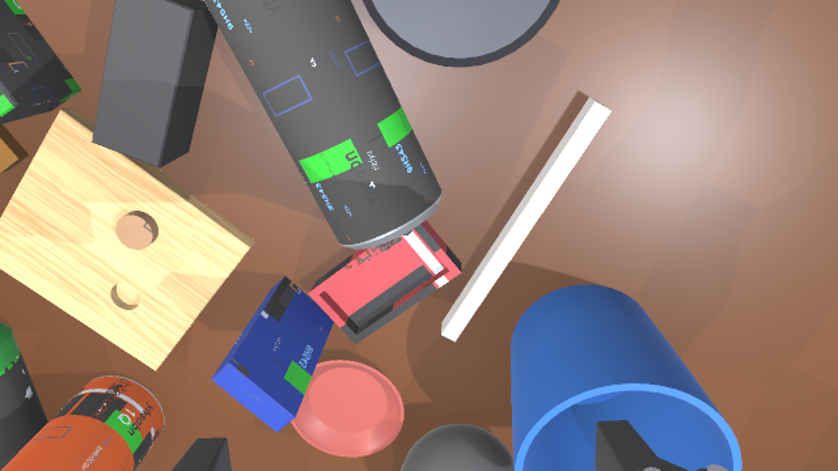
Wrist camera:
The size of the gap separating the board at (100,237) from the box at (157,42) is 0.9 cm.
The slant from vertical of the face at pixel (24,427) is 6 deg.
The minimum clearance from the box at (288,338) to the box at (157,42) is 8.0 cm.
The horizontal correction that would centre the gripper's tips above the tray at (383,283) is 3.0 cm.
